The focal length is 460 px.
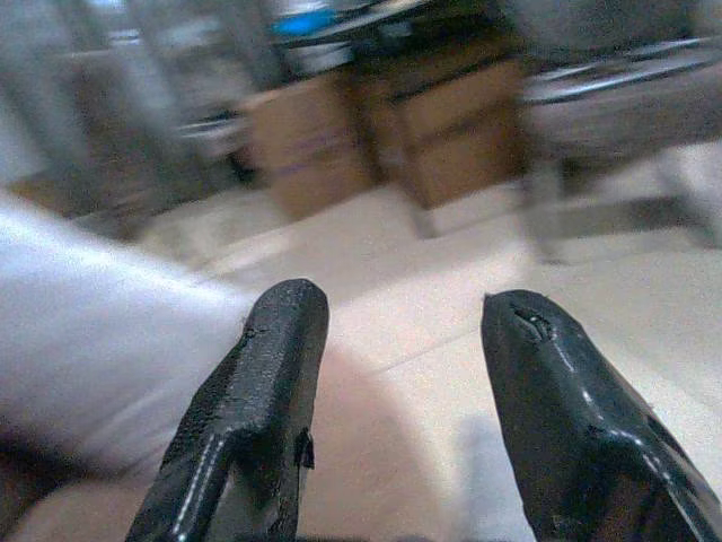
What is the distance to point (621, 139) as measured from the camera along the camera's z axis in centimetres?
98.2

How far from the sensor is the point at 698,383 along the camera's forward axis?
85.2 cm

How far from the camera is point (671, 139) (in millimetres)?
965

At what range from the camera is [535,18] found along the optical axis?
1.033 meters

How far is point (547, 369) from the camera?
0.071 meters

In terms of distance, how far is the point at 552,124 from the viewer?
1.006m

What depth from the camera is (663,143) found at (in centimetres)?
97.4

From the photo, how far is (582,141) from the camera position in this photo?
0.994 m
